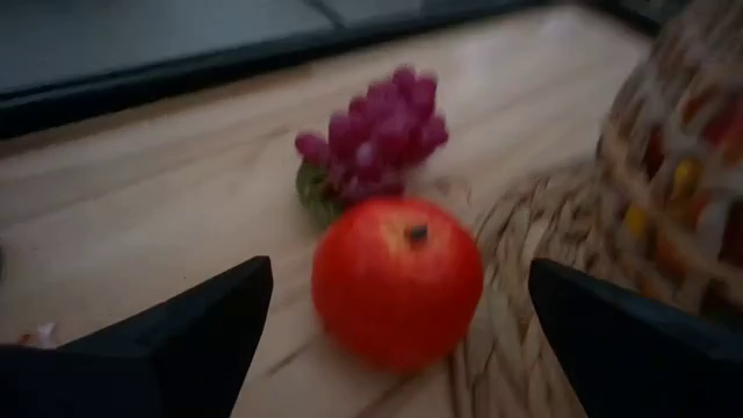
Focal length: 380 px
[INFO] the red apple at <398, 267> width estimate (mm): 69
